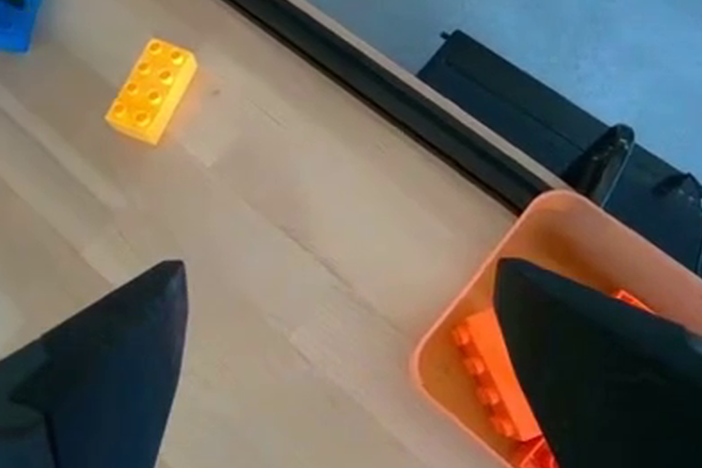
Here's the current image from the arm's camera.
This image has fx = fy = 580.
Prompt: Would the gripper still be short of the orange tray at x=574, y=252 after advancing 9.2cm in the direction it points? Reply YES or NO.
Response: YES

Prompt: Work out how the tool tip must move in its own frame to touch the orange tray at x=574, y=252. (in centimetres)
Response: 15.4cm right, then 9.2cm down, then 19.9cm forward

